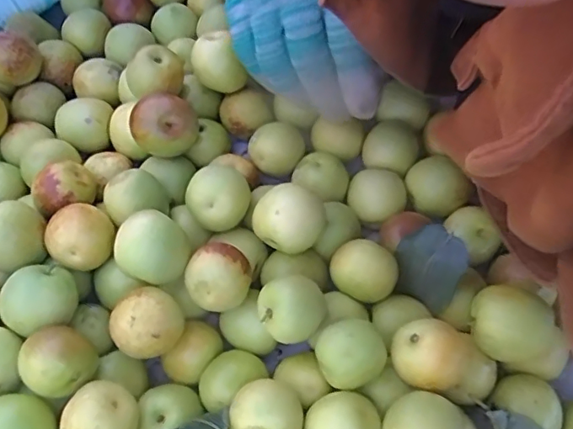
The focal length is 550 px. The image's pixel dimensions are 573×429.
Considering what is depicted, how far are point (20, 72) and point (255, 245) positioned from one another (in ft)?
0.646

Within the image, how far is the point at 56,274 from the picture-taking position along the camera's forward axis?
11.23 inches

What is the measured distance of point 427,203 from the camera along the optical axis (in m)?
0.335

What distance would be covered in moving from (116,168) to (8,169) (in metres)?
0.068

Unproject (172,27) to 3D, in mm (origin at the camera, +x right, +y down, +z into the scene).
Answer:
(-82, -134, 394)

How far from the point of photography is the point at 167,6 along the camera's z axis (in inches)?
15.78

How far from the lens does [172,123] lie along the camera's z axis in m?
0.321

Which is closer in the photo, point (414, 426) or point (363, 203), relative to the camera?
point (414, 426)

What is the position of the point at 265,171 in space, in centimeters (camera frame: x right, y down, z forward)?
(-1.3, -2.8, 35.0)

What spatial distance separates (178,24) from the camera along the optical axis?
394 mm

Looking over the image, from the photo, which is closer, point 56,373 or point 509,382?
point 56,373

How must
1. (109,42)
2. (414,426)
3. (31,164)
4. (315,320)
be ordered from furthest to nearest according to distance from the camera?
1. (109,42)
2. (31,164)
3. (315,320)
4. (414,426)

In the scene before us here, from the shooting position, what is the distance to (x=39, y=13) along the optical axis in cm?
42.2

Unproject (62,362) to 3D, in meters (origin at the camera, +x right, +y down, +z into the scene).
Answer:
(-0.107, 0.071, 0.262)

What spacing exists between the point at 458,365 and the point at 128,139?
0.779 ft

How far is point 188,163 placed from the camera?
13.48 inches

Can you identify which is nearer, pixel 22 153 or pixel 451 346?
pixel 451 346

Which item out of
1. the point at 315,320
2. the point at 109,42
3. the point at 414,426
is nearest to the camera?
the point at 414,426

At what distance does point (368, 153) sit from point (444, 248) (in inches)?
3.53

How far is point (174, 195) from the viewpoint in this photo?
0.337 m

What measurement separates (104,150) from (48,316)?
0.128 meters

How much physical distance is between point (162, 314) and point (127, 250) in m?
0.036

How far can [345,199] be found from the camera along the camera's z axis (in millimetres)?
345
